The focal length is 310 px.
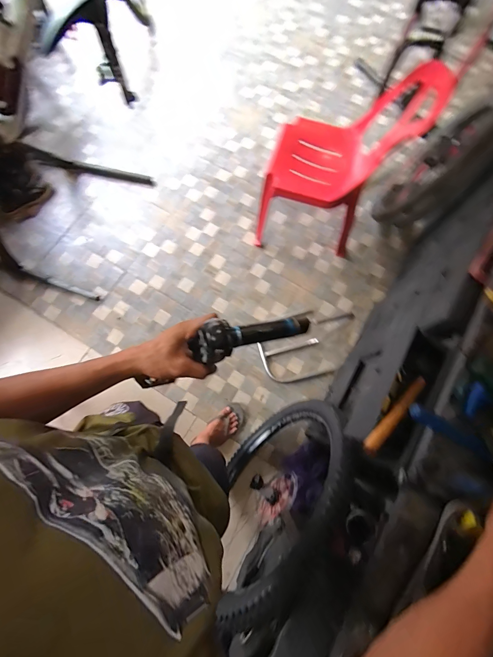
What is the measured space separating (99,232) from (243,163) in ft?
2.956

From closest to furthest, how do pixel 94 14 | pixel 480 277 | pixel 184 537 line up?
pixel 184 537
pixel 480 277
pixel 94 14

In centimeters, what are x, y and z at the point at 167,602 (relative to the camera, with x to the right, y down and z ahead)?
(-5.8, 20.0, 22.6)

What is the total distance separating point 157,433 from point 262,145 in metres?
1.755

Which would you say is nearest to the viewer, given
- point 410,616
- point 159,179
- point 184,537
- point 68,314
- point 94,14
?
point 184,537

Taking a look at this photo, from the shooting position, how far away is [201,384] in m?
1.437

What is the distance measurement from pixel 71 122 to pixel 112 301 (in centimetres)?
117.4

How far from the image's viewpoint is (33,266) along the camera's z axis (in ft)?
5.071

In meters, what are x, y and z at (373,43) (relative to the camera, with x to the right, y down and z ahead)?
(0.840, -1.893, 2.053)

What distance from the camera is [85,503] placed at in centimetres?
26.0

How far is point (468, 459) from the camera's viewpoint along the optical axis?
0.528 metres

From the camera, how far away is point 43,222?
1.624 m

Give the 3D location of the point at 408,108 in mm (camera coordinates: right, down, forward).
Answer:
(548, -748, 1048)

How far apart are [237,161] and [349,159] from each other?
0.749 metres

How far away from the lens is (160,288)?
154.4cm

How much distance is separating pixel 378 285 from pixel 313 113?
1.101 meters

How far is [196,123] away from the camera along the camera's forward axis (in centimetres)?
173.2

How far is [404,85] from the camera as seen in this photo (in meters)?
1.072

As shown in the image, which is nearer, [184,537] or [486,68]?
[184,537]

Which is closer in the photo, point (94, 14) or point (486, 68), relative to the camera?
point (94, 14)

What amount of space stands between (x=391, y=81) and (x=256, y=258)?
2.793 feet

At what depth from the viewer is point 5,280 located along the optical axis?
4.990ft

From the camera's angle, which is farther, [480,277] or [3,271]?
[3,271]
